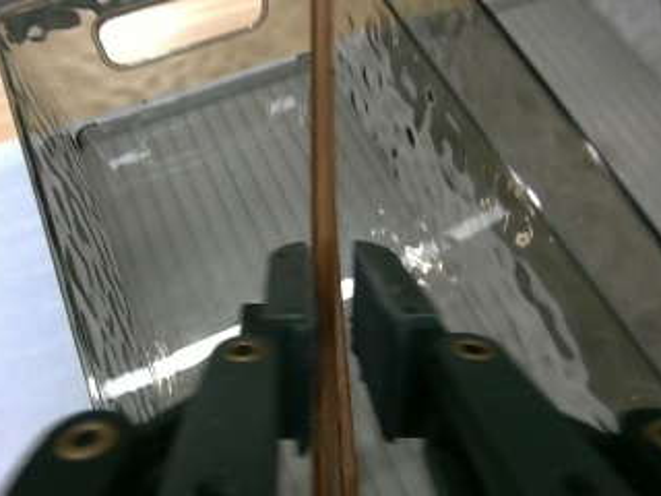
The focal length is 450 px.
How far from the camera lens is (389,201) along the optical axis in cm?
23.7

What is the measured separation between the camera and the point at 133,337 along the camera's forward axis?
187 millimetres

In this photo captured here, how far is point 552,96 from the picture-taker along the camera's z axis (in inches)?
7.00

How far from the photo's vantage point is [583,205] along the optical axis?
179mm

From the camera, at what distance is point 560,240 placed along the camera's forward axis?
0.153m

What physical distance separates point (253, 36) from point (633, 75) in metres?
0.234

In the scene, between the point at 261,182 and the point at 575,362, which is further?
the point at 261,182

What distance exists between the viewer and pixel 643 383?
14.4cm

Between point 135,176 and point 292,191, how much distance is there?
0.083 metres

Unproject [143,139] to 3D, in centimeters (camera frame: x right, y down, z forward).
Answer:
(-10.3, -5.9, 23.7)

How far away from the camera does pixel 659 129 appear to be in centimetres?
27.6

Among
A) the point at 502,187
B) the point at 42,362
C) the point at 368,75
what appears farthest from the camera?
the point at 368,75

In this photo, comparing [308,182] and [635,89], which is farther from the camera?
[635,89]

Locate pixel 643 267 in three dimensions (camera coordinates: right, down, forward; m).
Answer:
(0.109, 0.007, 0.166)

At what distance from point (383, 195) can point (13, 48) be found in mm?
179

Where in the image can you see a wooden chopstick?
(323,156)

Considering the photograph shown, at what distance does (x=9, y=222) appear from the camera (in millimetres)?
213

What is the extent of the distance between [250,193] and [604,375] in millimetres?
168
